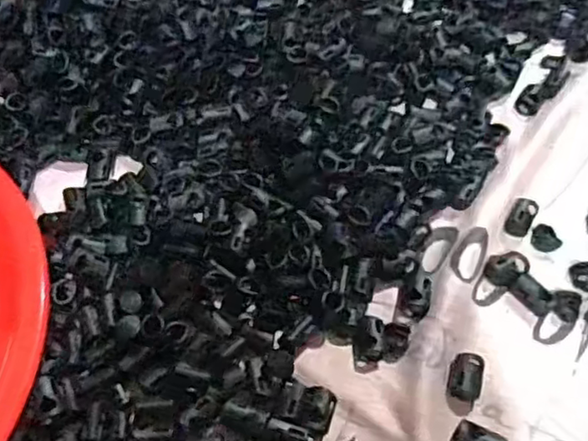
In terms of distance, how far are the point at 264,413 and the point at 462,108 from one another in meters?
0.218

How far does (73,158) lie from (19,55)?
0.279 ft

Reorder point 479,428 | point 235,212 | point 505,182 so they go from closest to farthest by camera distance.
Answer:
point 479,428 < point 235,212 < point 505,182

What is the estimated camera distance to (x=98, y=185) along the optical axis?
33.0 centimetres

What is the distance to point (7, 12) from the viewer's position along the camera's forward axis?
387 mm

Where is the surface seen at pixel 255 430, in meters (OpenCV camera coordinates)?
(-0.018, 0.092, 0.278)

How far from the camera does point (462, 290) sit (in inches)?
12.99

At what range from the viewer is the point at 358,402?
0.301m

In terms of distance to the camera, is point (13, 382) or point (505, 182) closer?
point (13, 382)

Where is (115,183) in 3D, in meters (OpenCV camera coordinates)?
(-0.098, -0.020, 0.332)

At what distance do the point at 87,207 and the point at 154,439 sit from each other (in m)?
0.128

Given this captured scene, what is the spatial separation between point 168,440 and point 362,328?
107 millimetres

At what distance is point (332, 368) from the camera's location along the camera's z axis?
30.8 centimetres

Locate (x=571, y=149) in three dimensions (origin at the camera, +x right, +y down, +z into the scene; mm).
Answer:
(152, -40, 395)

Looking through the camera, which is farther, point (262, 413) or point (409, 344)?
point (409, 344)

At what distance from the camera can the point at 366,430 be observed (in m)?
0.293

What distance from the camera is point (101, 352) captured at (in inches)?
11.31

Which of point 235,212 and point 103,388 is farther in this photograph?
point 235,212

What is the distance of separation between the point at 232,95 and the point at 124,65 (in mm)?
66

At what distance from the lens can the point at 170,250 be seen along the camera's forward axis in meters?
0.312

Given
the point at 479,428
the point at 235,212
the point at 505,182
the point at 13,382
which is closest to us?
the point at 13,382

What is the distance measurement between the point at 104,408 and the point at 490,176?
0.789 feet

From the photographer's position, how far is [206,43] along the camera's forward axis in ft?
1.230
